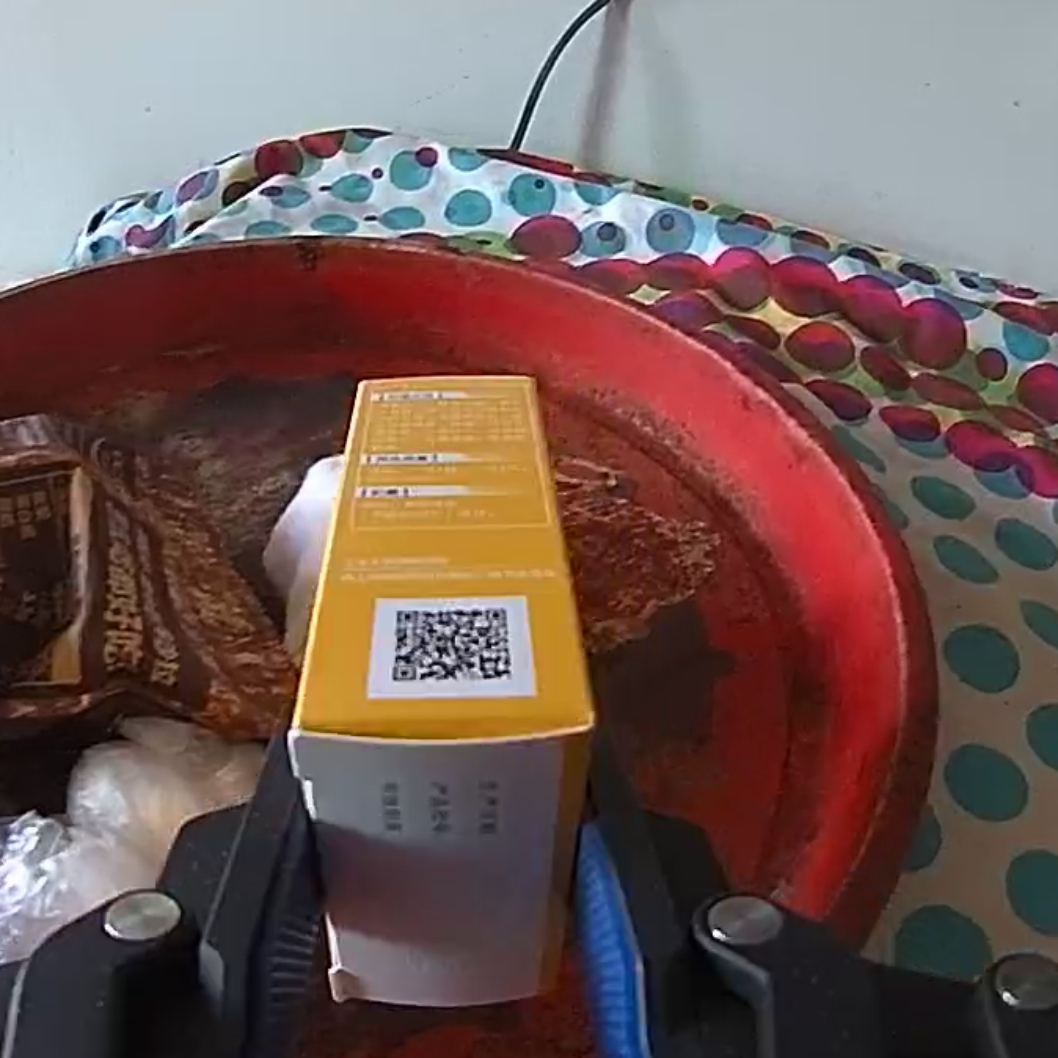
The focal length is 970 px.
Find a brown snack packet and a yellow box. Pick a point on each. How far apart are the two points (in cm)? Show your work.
Brown snack packet: pixel (16, 580), depth ≈ 17.7 cm
Yellow box: pixel (443, 713), depth ≈ 9.4 cm
Gap across the image ≈ 8.4 cm
Depth gap = 17.7 - 9.4 = 8.3 cm
Total distance = √(gap across the image² + depth gap²) = √(8.4² + 8.3²) = 11.8 cm
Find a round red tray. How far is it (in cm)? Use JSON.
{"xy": [749, 594], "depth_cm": 26.0}
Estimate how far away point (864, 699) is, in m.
0.20
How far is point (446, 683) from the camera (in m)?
0.10
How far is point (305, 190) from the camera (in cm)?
49.1
